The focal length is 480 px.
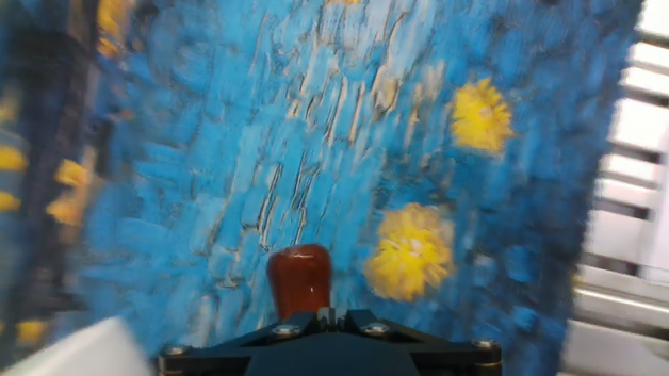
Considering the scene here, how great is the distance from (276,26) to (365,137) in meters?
0.10

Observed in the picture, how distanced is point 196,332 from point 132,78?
0.568 feet

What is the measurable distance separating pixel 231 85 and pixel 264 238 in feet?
0.34

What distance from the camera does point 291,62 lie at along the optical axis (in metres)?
0.32

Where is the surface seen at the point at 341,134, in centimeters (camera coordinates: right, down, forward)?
(0.5, -3.6, 32.4)

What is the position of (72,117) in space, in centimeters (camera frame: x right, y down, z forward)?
(-17.0, -4.6, 31.7)

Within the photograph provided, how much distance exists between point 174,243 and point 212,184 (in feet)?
0.15

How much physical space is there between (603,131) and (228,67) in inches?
10.19

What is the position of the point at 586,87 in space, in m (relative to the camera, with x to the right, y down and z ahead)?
(0.173, -0.069, 0.329)

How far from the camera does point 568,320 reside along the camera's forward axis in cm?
33.4

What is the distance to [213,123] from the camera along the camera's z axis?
1.052ft

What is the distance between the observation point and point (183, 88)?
31.9 centimetres

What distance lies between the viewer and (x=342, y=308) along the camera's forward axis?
12.74 inches

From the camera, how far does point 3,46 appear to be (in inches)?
12.34

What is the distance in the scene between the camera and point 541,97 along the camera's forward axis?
32.8 cm

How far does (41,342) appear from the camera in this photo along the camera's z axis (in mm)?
321

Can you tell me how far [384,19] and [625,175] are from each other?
19.8cm

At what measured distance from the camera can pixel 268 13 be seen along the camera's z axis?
12.58 inches
